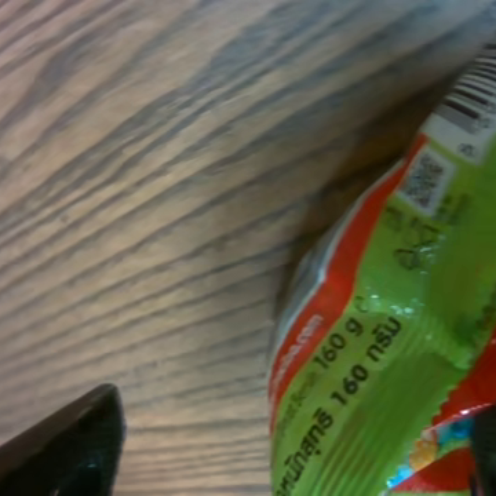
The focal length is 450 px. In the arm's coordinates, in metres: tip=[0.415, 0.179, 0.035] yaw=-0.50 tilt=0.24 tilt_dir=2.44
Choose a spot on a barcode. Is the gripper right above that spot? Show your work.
Barcode: pixel (493, 87)
Where the gripper would land: (301, 388)
Gap right in the image ≈ 0.034 m
Gap up in the image ≈ 0.064 m
Image right, in the arm's axes = (cos(yaw), sin(yaw)) = (cos(-0.50), sin(-0.50)) = (0.878, -0.479)
Image up, in the arm's axes = (-sin(yaw), cos(yaw)) = (0.479, 0.878)
Move = gap right · image right + gap up · image up = 0.034 · (0.878, -0.479) + 0.064 · (0.479, 0.878) = (0.061, 0.040) m
Target = tip + move = (0.415, 0.179) + (0.061, 0.040) = (0.476, 0.219) m
Distance to move = √(0.061² + 0.040²) = 0.073 m
Lined up (within 0.02 m)? 0.073 ≥ 0.02, so no
